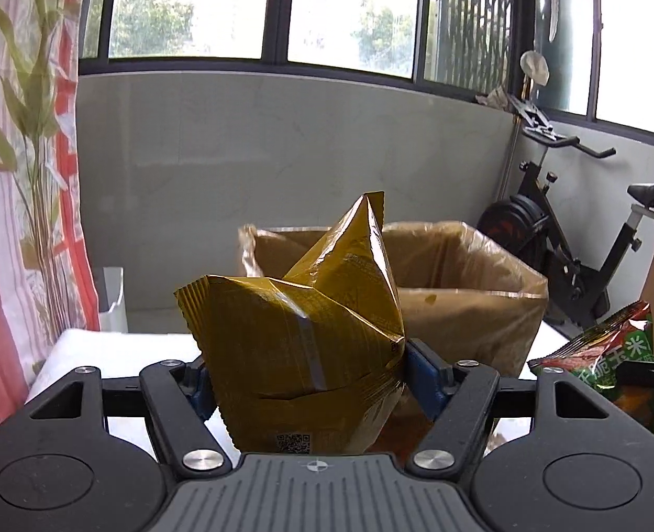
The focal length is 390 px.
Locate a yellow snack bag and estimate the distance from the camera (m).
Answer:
(305,349), 0.109 m

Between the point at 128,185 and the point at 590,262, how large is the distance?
209.0cm

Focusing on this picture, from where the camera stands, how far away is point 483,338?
1.137 ft

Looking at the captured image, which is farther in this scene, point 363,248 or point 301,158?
point 301,158

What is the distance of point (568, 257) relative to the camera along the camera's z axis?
1.36m

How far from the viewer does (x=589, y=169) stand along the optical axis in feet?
5.12

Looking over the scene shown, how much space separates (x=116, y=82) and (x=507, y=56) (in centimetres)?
214.6

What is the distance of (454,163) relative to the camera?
6.247ft

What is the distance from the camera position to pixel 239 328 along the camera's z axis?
10.5cm

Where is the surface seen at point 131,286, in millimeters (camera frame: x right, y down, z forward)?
(-833, 95, 1527)

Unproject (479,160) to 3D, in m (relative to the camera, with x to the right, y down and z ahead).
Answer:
(0.826, -0.565, 1.956)

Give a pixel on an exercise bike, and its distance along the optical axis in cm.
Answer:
[616, 254], 125.2 cm

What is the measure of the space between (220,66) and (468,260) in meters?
1.37

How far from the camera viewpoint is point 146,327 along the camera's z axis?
1.49 meters

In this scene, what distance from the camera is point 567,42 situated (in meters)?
1.65

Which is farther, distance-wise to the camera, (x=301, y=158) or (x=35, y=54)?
(x=301, y=158)

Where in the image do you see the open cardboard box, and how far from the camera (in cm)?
(473,307), 32.6 cm

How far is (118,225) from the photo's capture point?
4.609 feet

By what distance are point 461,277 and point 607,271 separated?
1.25 metres

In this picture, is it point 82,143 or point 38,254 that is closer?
point 38,254
